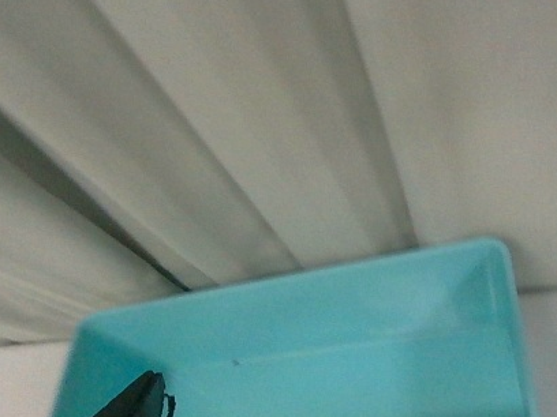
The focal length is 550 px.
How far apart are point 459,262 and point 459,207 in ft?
0.14

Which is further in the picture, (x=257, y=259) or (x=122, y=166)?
(x=257, y=259)

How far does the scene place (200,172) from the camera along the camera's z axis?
306 mm

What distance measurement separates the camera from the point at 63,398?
0.38 meters

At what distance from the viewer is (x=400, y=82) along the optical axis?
0.22 metres

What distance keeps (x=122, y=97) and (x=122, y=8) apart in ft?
0.19

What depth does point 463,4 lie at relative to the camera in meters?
0.20

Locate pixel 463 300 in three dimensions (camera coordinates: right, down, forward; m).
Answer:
(0.124, 0.061, 0.351)

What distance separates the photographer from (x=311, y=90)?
23.9 cm

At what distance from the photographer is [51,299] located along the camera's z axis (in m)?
0.44

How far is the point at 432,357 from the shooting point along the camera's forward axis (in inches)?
14.94

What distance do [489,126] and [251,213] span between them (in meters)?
0.15

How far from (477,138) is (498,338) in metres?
0.18

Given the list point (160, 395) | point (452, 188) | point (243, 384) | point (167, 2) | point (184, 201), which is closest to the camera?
point (160, 395)

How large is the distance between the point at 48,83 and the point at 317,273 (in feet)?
0.60

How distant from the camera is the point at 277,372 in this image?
427mm

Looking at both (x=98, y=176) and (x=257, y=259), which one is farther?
(x=257, y=259)

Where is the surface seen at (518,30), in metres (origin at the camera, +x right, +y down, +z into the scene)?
(0.091, -0.067, 0.205)

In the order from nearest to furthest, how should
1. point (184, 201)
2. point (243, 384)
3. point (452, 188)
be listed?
point (452, 188) → point (184, 201) → point (243, 384)

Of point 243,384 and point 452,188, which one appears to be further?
point 243,384

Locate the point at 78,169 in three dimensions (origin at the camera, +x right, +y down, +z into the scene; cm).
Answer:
(-9.8, -1.9, 27.7)

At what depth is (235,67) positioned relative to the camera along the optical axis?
22.6 centimetres

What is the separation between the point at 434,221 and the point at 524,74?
0.347ft
